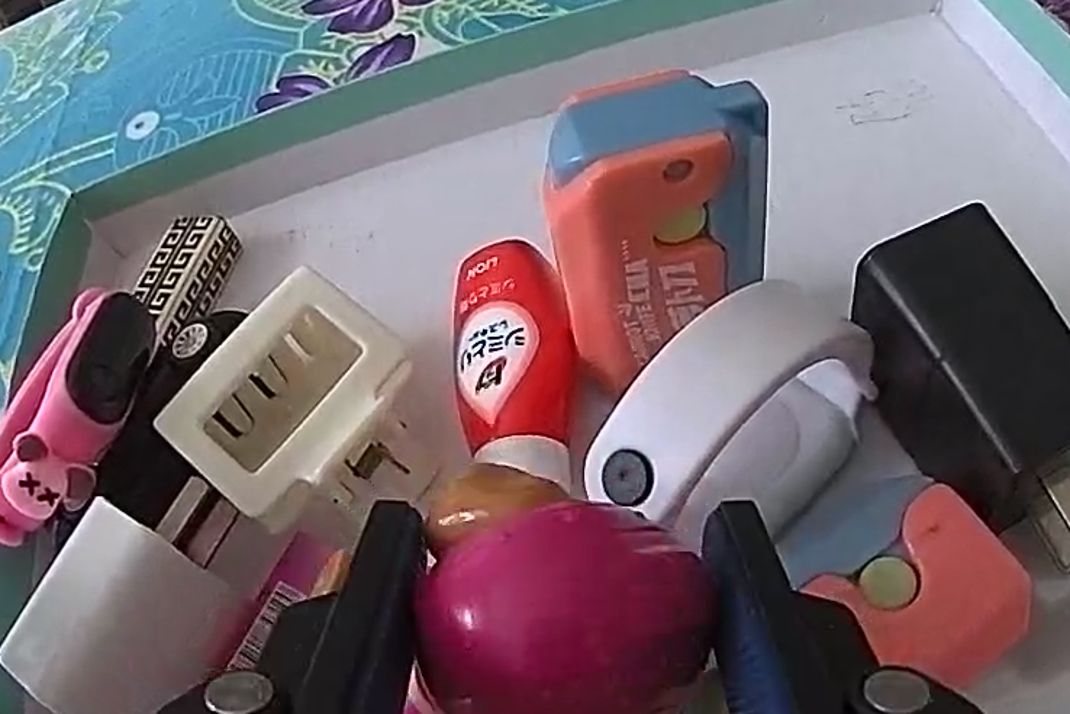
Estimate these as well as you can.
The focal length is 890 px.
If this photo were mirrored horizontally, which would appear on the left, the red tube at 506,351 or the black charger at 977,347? the black charger
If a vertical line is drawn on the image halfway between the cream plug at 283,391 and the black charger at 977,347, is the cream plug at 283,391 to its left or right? left
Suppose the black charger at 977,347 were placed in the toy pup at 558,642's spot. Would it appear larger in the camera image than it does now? yes
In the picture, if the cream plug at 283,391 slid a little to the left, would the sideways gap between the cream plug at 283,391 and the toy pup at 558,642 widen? yes
